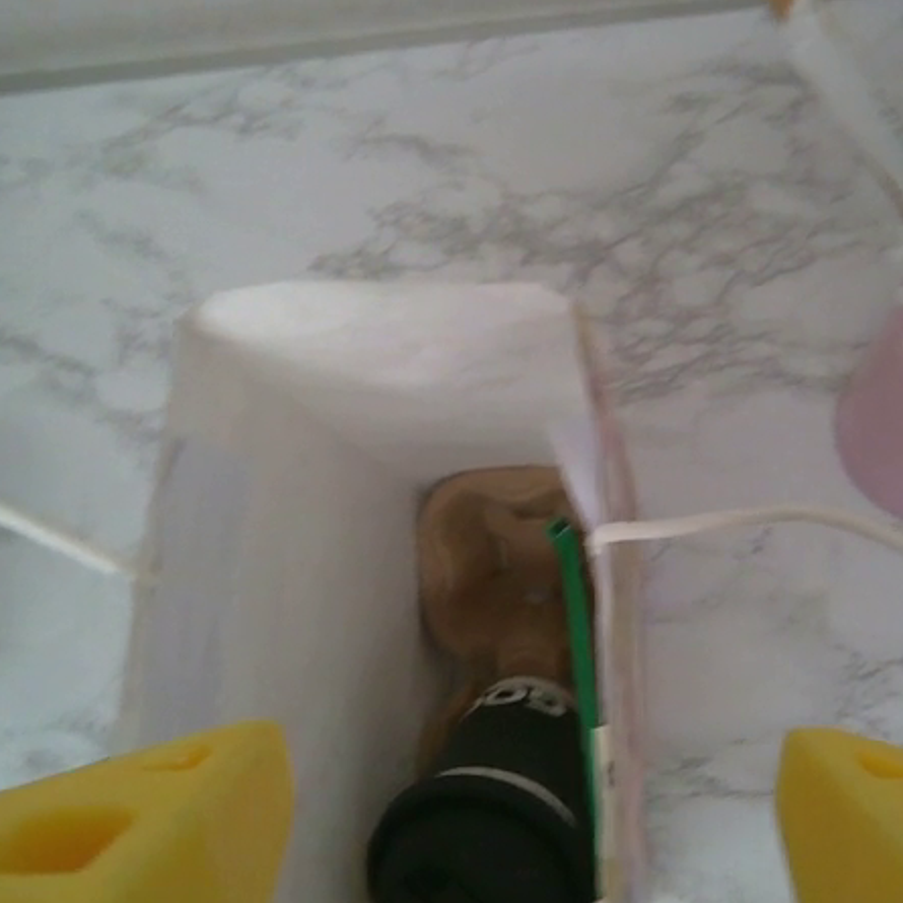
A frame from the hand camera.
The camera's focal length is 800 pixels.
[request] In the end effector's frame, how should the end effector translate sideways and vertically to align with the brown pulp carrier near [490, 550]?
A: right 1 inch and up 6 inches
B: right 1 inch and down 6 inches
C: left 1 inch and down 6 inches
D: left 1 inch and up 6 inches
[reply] C: left 1 inch and down 6 inches
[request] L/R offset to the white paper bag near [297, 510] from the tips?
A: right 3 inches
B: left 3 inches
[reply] B: left 3 inches
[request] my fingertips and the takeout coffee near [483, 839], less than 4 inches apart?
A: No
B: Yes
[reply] A: No
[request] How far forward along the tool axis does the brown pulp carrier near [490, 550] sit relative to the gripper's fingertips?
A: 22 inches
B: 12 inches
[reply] B: 12 inches
